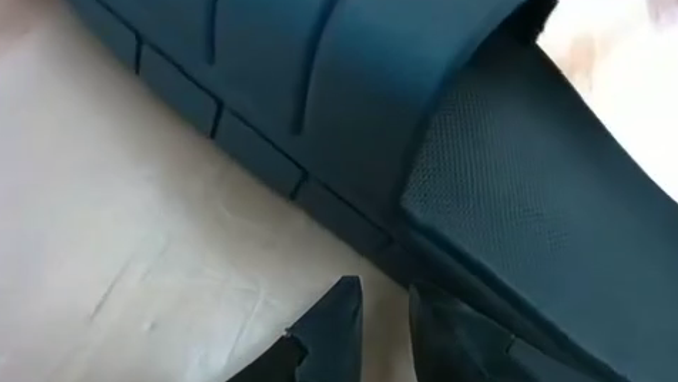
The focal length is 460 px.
the point at (x=457, y=332) depth value: 7 cm
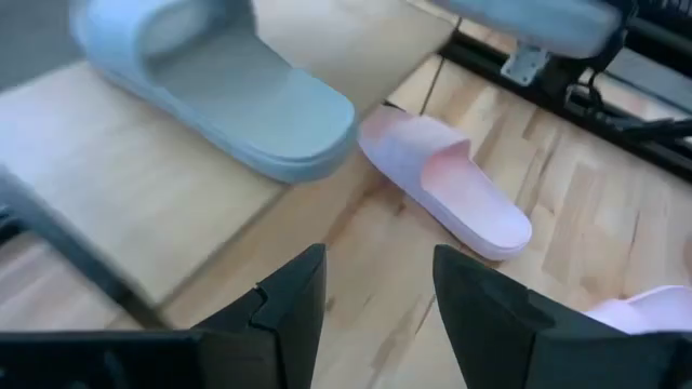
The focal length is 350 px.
the point at (x=152, y=133) depth value: 24 cm
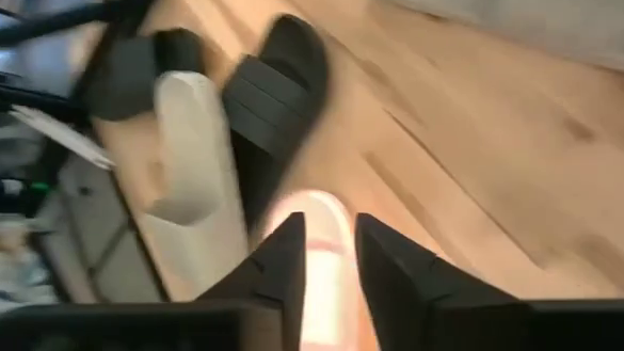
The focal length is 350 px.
the point at (x=21, y=173) depth value: 66 cm
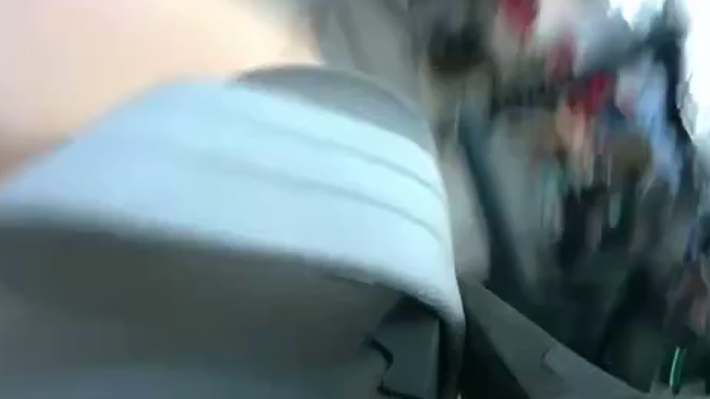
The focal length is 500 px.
the point at (x=410, y=197) depth value: 11 cm
